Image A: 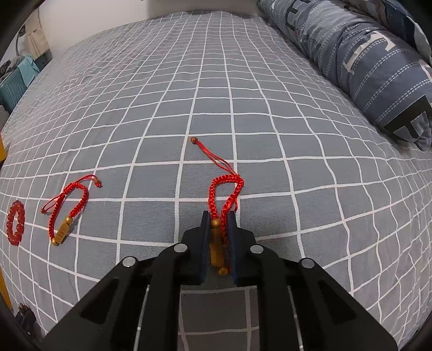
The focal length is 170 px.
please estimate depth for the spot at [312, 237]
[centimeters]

11.7 centimeters.

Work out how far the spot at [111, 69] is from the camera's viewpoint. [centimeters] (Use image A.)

30.4 centimeters.

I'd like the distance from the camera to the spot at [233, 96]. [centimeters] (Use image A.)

21.8 centimeters.

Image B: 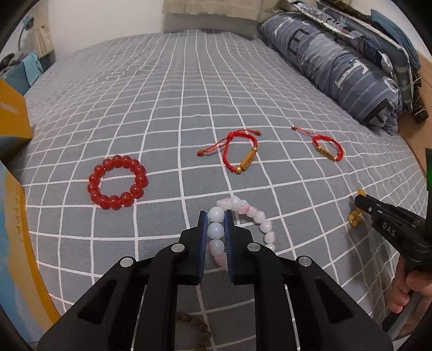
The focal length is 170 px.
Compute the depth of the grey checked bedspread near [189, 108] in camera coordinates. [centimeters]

27.1 centimeters.

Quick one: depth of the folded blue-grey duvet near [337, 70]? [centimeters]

36.3 centimeters.

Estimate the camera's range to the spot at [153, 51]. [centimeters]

53.5 centimeters.

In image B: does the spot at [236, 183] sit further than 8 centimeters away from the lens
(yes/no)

Yes.

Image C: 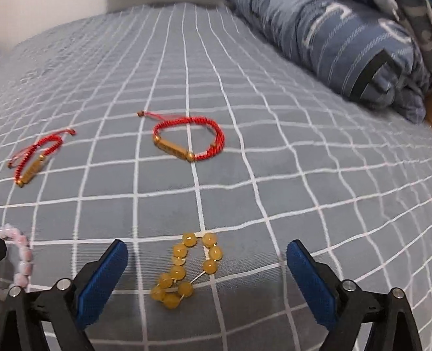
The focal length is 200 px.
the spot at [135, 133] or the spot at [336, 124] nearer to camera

The spot at [135, 133].

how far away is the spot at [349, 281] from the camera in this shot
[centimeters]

6.5 centimeters.

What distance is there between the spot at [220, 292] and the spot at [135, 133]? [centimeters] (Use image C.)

16.6 centimeters.

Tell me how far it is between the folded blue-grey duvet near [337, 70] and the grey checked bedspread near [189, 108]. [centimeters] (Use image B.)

54.5 centimeters.

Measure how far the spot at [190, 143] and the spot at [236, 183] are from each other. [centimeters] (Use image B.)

8.2 centimeters.

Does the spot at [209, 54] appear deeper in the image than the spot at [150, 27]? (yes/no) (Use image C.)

No.

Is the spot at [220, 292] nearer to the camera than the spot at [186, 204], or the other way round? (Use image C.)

The spot at [220, 292].

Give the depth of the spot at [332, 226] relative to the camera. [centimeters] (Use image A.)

11.9 centimeters.

